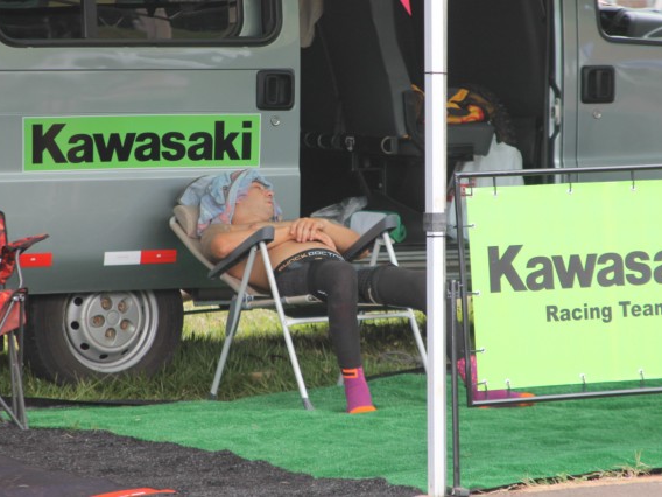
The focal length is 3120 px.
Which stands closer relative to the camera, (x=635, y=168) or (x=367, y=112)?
(x=635, y=168)

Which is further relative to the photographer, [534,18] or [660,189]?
[534,18]

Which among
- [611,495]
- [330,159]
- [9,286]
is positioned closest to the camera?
[611,495]

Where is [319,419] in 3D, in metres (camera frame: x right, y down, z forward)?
(-0.04, 0.66, 12.12)

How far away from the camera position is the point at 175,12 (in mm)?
13826

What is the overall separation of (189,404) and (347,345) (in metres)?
0.98

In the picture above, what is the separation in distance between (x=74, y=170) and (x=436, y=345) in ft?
13.8

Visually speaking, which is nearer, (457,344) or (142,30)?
(457,344)

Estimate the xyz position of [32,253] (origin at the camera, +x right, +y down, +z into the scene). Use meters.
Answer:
(-1.30, 0.02, 13.55)

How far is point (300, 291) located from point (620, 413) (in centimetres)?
157

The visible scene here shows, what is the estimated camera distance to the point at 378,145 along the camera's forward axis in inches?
609

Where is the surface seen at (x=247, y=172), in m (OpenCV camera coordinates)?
(-0.37, -0.33, 13.69)

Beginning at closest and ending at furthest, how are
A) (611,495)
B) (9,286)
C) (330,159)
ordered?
(611,495), (9,286), (330,159)

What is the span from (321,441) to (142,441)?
0.65m

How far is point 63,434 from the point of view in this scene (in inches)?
452

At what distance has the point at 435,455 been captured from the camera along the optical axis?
9.65 metres

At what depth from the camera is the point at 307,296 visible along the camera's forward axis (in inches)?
512

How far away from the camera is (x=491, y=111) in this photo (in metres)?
15.8

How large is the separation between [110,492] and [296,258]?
3905 mm

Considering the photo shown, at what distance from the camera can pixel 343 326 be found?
41.0 ft

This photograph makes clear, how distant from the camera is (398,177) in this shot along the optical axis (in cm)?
1628

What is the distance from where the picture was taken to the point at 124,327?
14.2 m

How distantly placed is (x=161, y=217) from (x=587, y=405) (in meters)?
2.29
